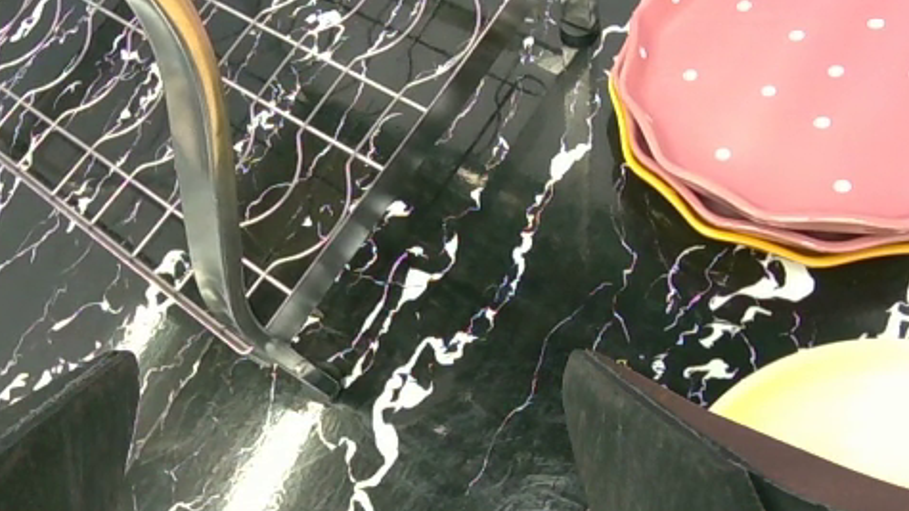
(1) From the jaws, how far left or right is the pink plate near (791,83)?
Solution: 210mm to the right
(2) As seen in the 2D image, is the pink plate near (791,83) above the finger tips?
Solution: yes
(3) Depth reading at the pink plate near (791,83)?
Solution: 355mm
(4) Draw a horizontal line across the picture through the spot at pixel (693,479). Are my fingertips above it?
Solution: yes
